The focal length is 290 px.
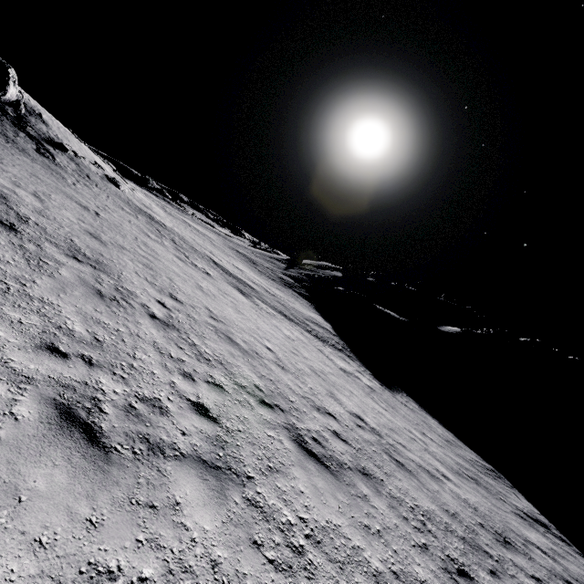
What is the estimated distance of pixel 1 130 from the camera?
15102mm

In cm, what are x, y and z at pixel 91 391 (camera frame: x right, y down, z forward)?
(-263, 131, 383)

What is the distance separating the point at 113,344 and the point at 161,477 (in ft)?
8.67

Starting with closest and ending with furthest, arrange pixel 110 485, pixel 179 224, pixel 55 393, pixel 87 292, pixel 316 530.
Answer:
1. pixel 110 485
2. pixel 55 393
3. pixel 316 530
4. pixel 87 292
5. pixel 179 224

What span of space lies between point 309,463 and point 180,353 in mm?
3437

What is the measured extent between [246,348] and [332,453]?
13.3 feet

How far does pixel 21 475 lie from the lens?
2.53 meters

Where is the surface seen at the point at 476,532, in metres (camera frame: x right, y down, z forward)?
(4.73, 6.16, 7.48)

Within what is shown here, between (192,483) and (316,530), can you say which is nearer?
(192,483)

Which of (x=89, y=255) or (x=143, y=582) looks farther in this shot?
(x=89, y=255)

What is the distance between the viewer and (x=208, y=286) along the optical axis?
13766 mm

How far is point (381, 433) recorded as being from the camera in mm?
10016

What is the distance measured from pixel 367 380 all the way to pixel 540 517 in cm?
891

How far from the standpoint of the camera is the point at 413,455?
9.98 m

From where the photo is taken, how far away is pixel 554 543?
10.3 m

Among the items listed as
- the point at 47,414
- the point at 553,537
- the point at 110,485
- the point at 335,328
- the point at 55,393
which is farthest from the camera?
the point at 335,328

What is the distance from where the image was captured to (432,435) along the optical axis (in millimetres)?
14438

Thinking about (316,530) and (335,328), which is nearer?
(316,530)

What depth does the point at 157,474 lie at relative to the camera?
3352mm

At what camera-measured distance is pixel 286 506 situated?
4191 mm

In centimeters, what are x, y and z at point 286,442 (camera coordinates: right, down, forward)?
(-12, 296, 575)

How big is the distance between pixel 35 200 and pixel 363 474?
1229 cm

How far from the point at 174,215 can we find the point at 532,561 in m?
39.2
